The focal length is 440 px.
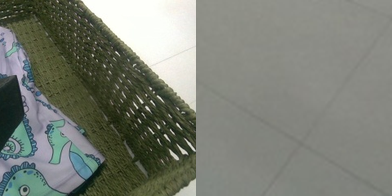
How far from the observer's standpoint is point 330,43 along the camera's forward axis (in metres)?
0.252

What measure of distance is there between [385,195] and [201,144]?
0.099 metres

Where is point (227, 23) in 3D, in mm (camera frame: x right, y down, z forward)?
(-41, -47, 275)

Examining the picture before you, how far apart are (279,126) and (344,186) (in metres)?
0.047

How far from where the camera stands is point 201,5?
288 mm

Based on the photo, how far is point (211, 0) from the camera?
0.289 metres

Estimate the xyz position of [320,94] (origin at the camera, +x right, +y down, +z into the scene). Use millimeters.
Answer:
(14, -2, 237)

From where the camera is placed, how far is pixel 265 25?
0.268 metres

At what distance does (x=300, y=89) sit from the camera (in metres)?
0.240

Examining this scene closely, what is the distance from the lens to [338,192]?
0.683 feet

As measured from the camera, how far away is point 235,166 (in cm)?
22.6

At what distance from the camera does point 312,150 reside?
221mm

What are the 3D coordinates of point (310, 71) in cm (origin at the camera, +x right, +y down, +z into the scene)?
(0.9, -1.5, 24.5)

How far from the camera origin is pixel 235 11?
27.9cm

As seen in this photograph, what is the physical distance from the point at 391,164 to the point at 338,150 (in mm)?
26
